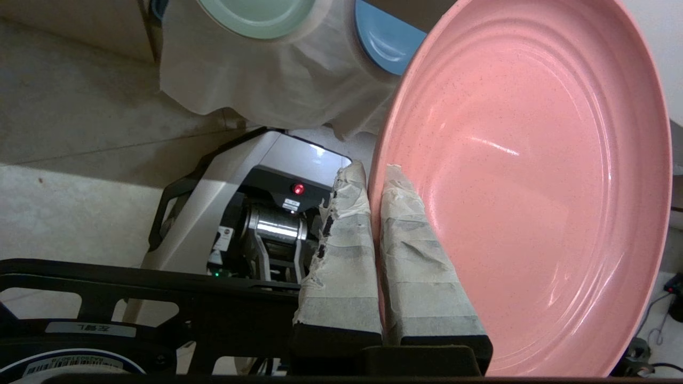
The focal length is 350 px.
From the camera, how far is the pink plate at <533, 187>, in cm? about 17.7 centimeters
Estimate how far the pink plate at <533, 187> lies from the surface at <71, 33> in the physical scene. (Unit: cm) about 93.5 centimeters
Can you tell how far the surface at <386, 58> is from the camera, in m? about 0.633 meters
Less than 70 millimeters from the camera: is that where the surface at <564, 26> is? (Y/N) N
